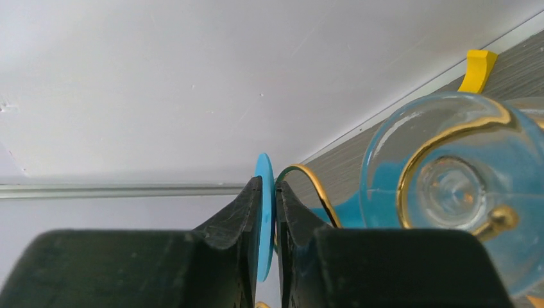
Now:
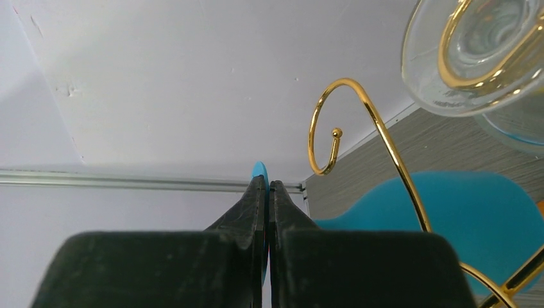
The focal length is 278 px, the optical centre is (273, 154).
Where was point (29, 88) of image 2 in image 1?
out of view
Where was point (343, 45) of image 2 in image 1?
[308, 66]
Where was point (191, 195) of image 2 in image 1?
[153, 201]
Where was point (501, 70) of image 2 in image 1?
moved
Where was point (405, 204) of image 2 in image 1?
hidden
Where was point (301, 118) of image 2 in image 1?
[266, 129]
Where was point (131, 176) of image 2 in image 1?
[84, 185]
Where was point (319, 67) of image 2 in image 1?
[284, 85]
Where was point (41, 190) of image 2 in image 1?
out of view
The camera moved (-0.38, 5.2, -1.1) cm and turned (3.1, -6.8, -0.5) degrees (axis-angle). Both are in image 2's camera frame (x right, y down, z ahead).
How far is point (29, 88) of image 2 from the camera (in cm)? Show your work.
Same point in image 1: out of view, so can't triangulate
Estimated depth ≈ 41.0 cm
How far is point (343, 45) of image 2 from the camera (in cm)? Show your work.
Same point in image 1: (308, 66)
Lens distortion: small
Without the rotation = (308, 66) rotated by (-3.1, 6.8, 0.5) degrees = (342, 81)
Disparity in y = 81 − 45 = 36 px
Pixels from centre = 81 − 154 = -73 px
Depth = (focal length × move down − pixels from centre × move ahead) / disparity = (278 × 5.2 − (-73) × (-1.1)) / 36 = (1445.6 − 80.3) / 36 = 1365.3 / 36 = 37.9 cm
